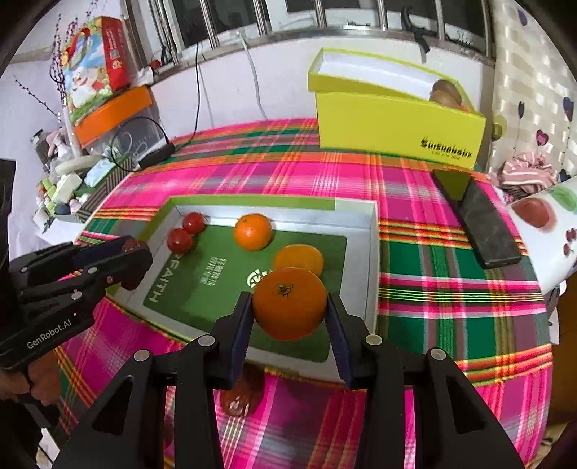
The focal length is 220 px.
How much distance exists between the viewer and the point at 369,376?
6.5cm

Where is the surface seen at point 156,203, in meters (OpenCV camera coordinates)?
(-0.217, -0.065, 0.321)

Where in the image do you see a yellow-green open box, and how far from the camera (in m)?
(393, 123), 0.264 m

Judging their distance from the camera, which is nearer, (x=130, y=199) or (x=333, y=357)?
(x=333, y=357)

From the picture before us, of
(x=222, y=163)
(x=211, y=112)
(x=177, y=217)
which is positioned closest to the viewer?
(x=177, y=217)

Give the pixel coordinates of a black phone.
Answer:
(480, 220)

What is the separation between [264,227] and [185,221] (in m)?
0.101

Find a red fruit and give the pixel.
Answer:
[240, 397]

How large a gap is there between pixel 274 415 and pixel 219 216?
21.5 centimetres

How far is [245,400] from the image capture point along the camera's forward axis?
0.373ft

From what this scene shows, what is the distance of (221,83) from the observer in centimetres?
46.9

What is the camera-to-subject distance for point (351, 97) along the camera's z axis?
0.841 ft

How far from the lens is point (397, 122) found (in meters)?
0.261

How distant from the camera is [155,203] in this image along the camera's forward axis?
0.321m

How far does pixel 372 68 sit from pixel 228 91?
38.1cm

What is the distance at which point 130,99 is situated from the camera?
418 mm

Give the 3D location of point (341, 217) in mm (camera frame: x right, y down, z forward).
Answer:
(52, -24, 209)

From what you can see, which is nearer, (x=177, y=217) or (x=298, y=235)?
(x=298, y=235)

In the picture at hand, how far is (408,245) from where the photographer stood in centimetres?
19.3

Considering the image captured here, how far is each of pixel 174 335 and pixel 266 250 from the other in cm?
12.1
